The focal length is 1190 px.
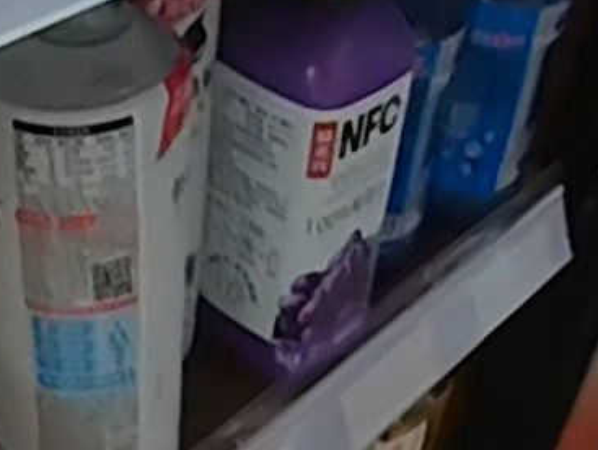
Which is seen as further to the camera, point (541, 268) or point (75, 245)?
point (541, 268)

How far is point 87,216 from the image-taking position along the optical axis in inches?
12.95

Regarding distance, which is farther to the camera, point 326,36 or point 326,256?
point 326,256

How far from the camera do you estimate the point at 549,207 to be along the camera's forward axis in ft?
2.002

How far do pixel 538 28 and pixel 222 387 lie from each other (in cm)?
20.3

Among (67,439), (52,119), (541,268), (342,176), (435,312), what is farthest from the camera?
(541,268)

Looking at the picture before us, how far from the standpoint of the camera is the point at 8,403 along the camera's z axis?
0.390m

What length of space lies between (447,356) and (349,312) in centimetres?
9.1

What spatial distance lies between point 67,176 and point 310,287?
15.6 cm

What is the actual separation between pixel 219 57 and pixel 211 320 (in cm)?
12.4

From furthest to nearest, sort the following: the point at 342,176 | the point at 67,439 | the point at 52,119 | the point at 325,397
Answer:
the point at 325,397 > the point at 342,176 > the point at 67,439 > the point at 52,119

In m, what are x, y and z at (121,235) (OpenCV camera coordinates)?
(-0.051, 0.003, 0.338)

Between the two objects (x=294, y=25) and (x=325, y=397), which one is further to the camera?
(x=325, y=397)

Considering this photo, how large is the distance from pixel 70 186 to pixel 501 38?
25.3cm

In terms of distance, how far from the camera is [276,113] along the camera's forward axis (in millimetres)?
411

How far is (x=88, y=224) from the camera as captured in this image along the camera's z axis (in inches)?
13.01

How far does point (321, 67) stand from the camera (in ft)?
1.329

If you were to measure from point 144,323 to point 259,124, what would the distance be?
9.2 cm

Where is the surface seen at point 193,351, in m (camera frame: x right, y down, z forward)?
(-0.044, 0.052, 0.488)

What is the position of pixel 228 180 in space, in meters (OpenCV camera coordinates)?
(-0.026, -0.017, 0.441)

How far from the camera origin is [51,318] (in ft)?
1.157

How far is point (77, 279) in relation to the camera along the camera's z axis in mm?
343

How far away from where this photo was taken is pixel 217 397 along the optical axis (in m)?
0.488
